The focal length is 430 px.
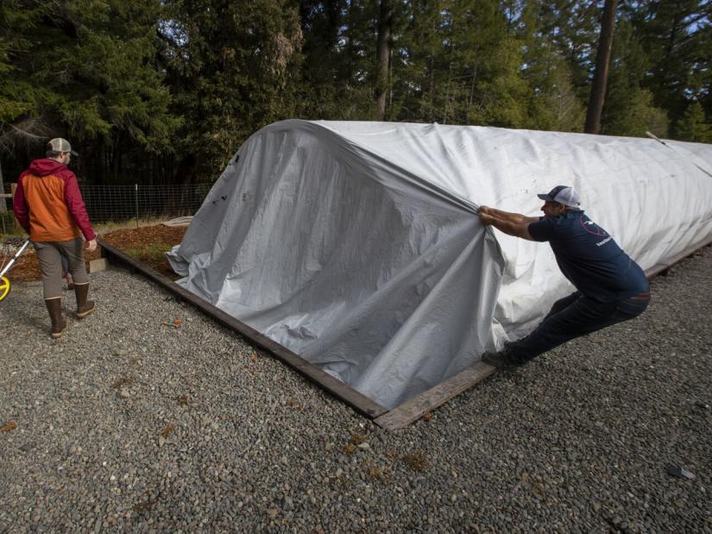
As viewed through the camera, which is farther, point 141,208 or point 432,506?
point 141,208

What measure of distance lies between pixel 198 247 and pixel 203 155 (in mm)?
6449

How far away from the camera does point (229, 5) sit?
10472 mm

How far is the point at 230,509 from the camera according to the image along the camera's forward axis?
6.80 feet

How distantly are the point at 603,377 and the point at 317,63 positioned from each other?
537 inches

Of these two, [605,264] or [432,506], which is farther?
[605,264]

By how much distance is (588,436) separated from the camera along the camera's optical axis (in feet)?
8.62

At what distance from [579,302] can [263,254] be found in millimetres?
3270

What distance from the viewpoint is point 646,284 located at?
2953 mm

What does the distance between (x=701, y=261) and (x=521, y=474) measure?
23.0ft

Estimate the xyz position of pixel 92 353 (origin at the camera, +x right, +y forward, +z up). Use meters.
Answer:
(-2.25, 3.63, -0.74)

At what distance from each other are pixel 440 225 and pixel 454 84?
65.4ft

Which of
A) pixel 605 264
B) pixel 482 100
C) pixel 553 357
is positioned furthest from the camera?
pixel 482 100

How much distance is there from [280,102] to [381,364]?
33.9 ft

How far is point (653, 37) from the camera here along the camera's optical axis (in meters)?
36.2

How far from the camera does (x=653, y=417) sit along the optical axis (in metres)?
2.84

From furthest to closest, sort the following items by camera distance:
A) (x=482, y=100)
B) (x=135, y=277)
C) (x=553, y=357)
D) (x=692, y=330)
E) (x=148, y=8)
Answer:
(x=482, y=100) > (x=148, y=8) > (x=135, y=277) > (x=692, y=330) > (x=553, y=357)

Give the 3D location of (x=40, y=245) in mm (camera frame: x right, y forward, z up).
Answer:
(-2829, 3792, 193)

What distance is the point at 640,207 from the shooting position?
5.57m

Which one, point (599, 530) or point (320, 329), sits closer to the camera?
point (599, 530)

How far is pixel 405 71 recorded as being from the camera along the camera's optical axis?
1951 cm

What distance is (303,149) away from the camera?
15.6ft

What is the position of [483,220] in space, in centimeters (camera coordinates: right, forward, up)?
(97, 325, 35)
